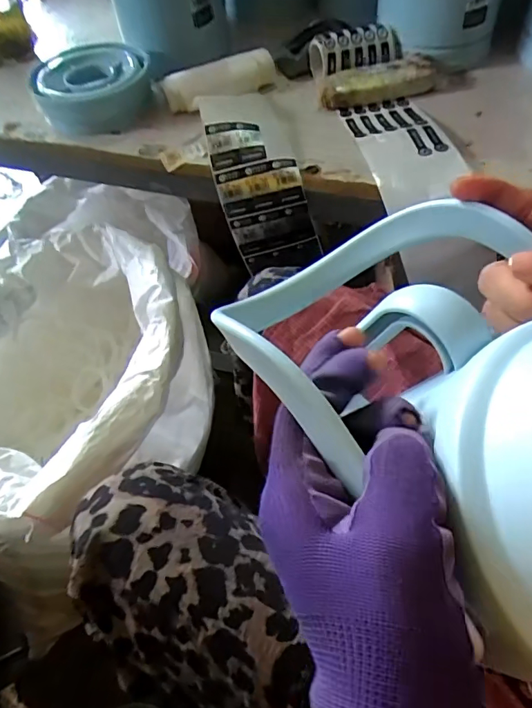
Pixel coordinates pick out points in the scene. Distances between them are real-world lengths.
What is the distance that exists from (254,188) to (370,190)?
131mm

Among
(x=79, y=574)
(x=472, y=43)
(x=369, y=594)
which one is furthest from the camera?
(x=472, y=43)

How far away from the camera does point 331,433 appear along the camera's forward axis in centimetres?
19.6

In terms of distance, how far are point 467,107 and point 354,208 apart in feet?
0.656

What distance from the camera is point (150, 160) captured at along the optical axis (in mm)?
594

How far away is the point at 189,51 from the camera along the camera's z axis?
2.353 ft

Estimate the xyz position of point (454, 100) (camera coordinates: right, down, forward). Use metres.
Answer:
(0.232, -0.312, 0.601)

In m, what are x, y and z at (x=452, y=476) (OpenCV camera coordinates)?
(0.070, 0.046, 0.182)

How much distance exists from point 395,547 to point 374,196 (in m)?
0.458

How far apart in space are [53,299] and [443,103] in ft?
1.825

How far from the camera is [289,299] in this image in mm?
310

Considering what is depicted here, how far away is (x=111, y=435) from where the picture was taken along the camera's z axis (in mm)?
476

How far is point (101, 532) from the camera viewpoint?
35.6cm

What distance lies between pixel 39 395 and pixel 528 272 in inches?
23.58

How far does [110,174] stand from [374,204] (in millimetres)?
332

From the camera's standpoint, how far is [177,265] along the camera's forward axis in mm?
958

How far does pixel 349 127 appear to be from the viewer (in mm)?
593

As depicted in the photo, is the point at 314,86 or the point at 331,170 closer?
the point at 331,170

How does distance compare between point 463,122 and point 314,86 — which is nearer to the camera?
point 463,122

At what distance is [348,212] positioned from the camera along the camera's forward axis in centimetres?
56.3

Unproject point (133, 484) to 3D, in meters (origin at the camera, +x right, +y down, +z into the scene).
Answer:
(-0.104, 0.102, 0.382)

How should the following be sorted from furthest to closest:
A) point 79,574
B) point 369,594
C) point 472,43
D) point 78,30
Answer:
point 78,30, point 472,43, point 79,574, point 369,594

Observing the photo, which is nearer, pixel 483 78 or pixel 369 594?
pixel 369 594
